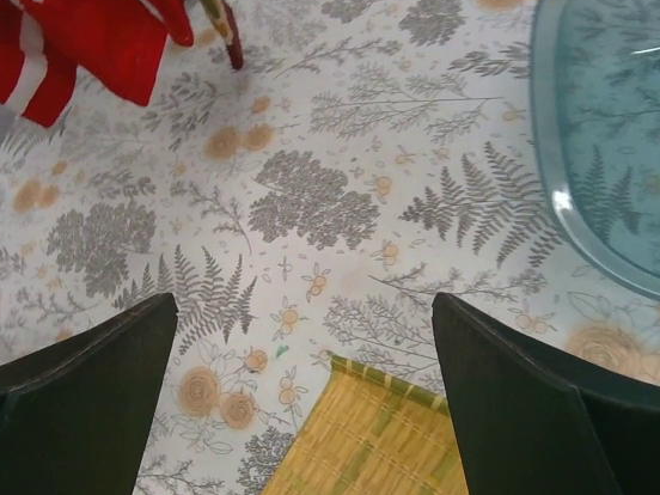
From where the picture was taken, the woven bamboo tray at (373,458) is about 296 mm away.
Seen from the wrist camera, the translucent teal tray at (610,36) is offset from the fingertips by 230 mm right.
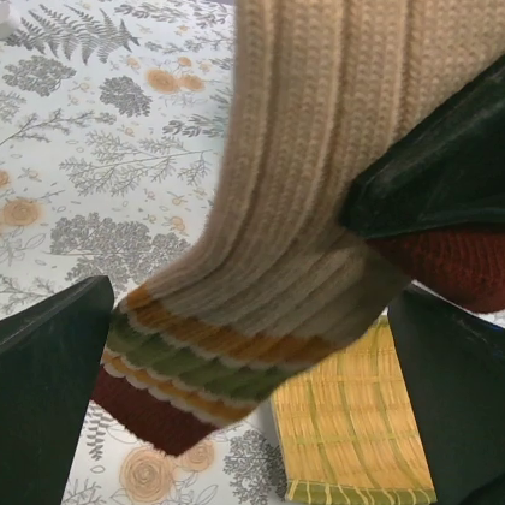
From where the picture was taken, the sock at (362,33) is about 65 mm away.
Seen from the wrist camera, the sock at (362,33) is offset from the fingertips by 17 mm right.
